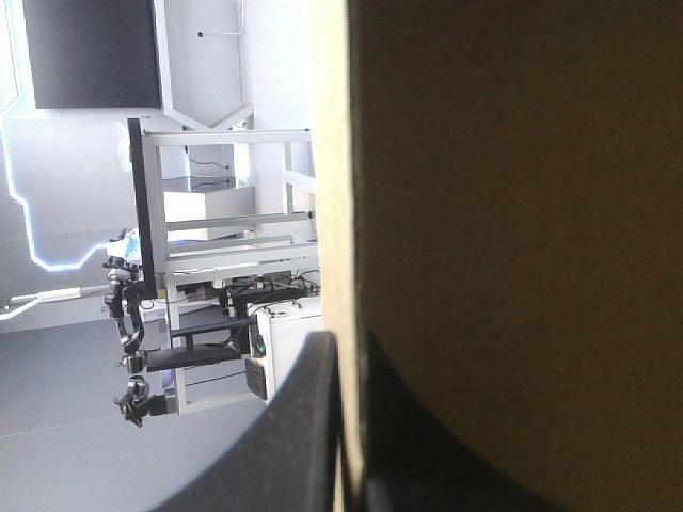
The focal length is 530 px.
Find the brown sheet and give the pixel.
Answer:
(512, 213)

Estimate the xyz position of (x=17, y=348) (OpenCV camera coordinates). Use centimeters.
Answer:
(-323.3, 120.2, 539.8)

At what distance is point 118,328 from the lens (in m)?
2.806

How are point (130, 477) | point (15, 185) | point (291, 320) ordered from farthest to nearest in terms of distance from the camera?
point (15, 185)
point (130, 477)
point (291, 320)

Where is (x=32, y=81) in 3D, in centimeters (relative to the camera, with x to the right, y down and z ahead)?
(-294.0, -143.3, 514.9)

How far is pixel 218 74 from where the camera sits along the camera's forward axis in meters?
5.674

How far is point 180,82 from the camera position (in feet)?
18.280

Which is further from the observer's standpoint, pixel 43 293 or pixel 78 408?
pixel 78 408

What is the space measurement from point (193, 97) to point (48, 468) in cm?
367.9

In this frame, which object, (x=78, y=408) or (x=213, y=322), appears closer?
(x=213, y=322)

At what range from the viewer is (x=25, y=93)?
5143 millimetres

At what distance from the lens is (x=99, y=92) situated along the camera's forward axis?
535.3 centimetres

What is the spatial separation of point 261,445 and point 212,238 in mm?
3596

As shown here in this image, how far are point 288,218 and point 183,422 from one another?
174.7cm

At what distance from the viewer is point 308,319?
8.069 feet

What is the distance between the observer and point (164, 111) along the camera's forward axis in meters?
5.511

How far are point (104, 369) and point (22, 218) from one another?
5.907ft

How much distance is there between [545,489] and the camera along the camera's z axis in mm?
111
